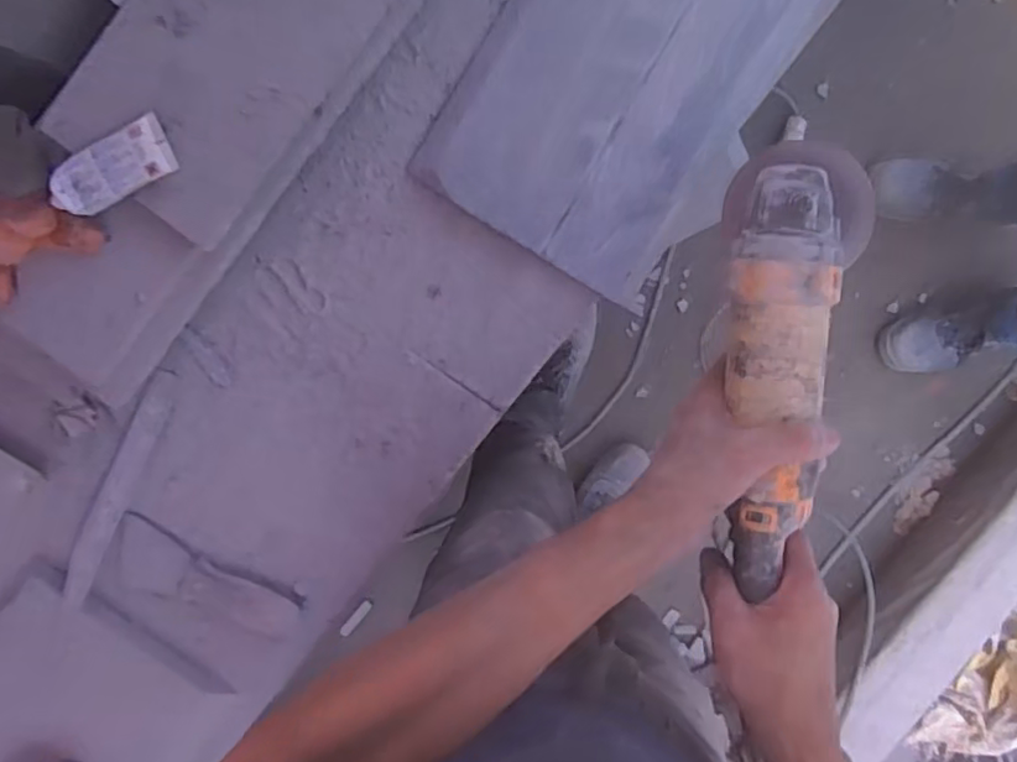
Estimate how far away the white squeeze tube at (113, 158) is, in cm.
50.7
